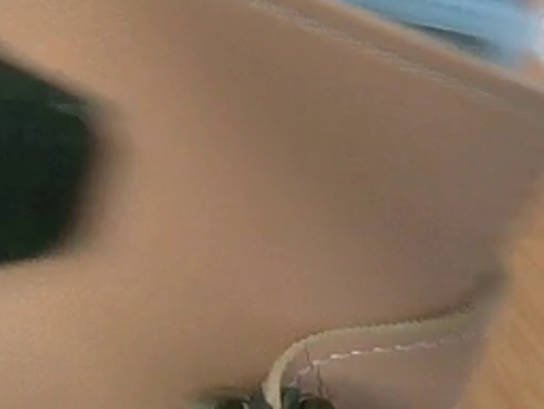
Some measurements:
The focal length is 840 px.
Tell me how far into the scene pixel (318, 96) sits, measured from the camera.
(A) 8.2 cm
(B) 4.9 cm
A
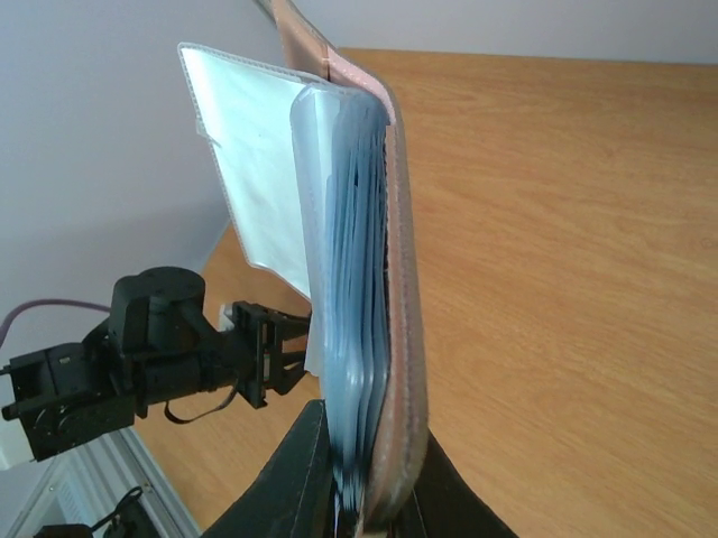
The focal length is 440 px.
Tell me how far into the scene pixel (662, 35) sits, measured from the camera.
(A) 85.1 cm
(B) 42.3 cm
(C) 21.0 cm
B
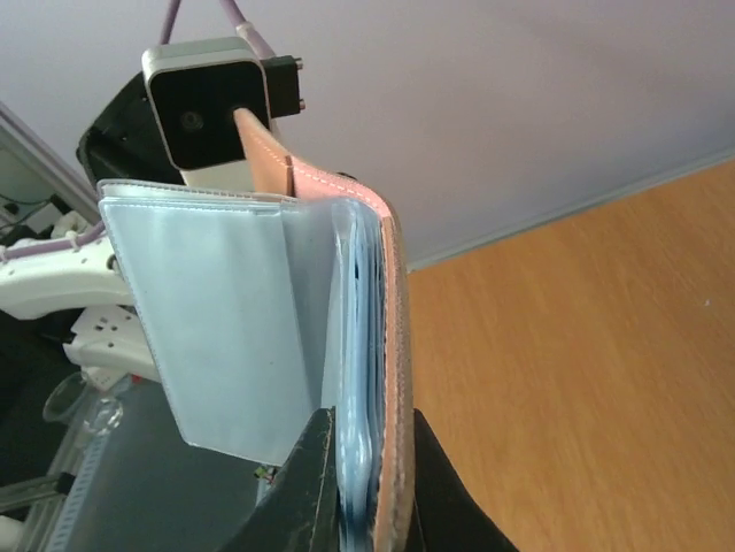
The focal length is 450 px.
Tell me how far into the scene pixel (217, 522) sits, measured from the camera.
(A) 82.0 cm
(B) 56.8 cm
B
